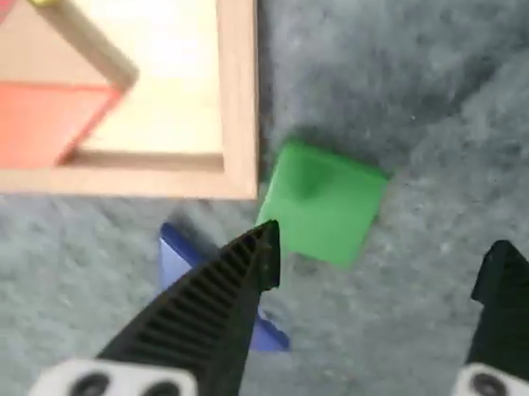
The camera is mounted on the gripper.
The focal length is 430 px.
Q: Which way, left or right in the camera view, would the green square need to slide to close the horizontal gap with the red triangle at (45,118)?
A: Left.
Q: If detections are sorted by top-left-origin y in ascending order, which comes first, the green square or the red triangle?
A: The red triangle.
Q: To have a horizontal scan of the image reach the green square only after the red triangle, should it begin at the left or right edge?
A: Left.
